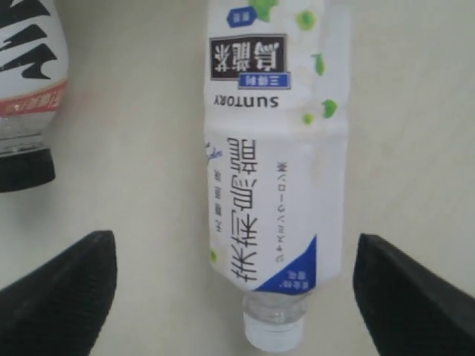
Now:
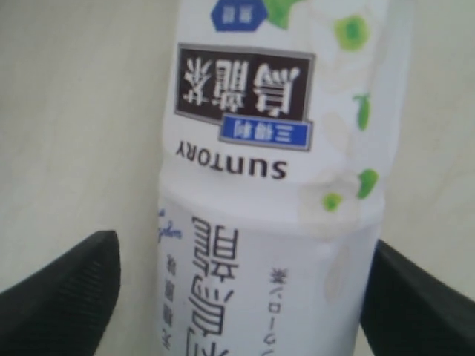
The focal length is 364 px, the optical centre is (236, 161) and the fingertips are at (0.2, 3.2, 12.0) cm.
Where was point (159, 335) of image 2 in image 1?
[213, 226]
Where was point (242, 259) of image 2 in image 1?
[259, 158]
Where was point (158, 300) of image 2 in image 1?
[210, 204]
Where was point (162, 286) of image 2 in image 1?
[213, 193]
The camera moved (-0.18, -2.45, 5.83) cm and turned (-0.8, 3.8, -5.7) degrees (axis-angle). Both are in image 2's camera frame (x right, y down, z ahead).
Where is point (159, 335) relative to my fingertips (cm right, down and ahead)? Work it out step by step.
Same point in image 1: (213, 226)
Lens distortion: small
Corrected for the turn = (213, 226) rotated by (0.8, -3.8, 5.7) degrees = (183, 217)
Disparity in y = 217 − 335 = -118 px
Pixels from centre = 217 − 161 = 56 px
Depth = (focal length × move down − pixels from centre × move ahead) / disparity = (364 × (-2.45) − 56 × 5.83) / (-118) = (-891.8 − 326.48) / (-118) = -1218.28 / (-118) = 10.3 cm
Right of the camera = (x − centre x) × depth / focal length = (159 − 236) × 10.3 / 364 = -2.2 cm
Down from the camera = (y − centre y) × depth / focal length = (335 − 161) × 10.3 / 364 = 4.9 cm
From the fingertips = (right, down, depth) − fingertips = (-2.2, 4.9, 10.3) − (0.2, 3.2, 12.0) = (-2.4, 1.7, -1.7) cm
Between the fingers? maybe
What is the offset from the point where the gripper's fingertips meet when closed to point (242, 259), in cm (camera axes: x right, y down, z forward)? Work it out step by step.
Same point in image 1: (259, 158)
Lens distortion: small
Corrected for the turn = (259, 158) rotated by (0.8, -3.8, 5.7) degrees = (235, 154)
Disparity in y = 154 − 259 = -105 px
Pixels from centre = 154 − 161 = -7 px
Depth = (focal length × move down − pixels from centre × move ahead) / disparity = (364 × (-2.45) − (-7) × 5.83) / (-105) = (-891.8 − (-40.81)) / (-105) = -850.99 / (-105) = 8.1 cm
Right of the camera = (x − centre x) × depth / focal length = (242 − 236) × 8.1 / 364 = 0.1 cm
Down from the camera = (y − centre y) × depth / focal length = (259 − 161) × 8.1 / 364 = 2.2 cm
From the fingertips = (right, down, depth) − fingertips = (0.1, 2.2, 8.1) − (0.2, 3.2, 12.0) = (-0.1, -1.0, -3.9) cm
Between the fingers? no
